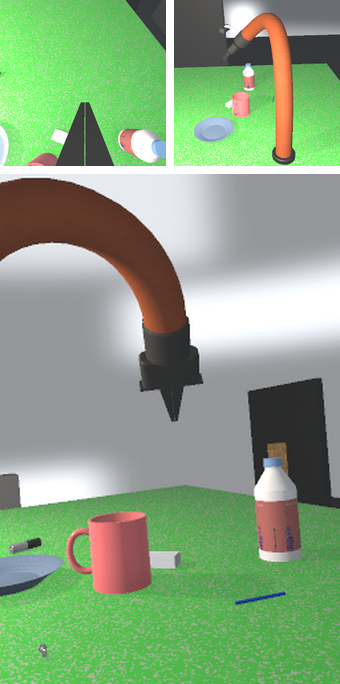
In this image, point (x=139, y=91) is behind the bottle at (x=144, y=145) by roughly 7 inches.
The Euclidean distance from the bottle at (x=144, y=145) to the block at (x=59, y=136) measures 9 inches.
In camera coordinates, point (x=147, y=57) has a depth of 19 inches.
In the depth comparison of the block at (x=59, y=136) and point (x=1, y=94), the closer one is the block at (x=59, y=136).
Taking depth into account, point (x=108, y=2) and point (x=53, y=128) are 26 inches apart.
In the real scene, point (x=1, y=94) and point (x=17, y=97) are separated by 2 inches, point to point.
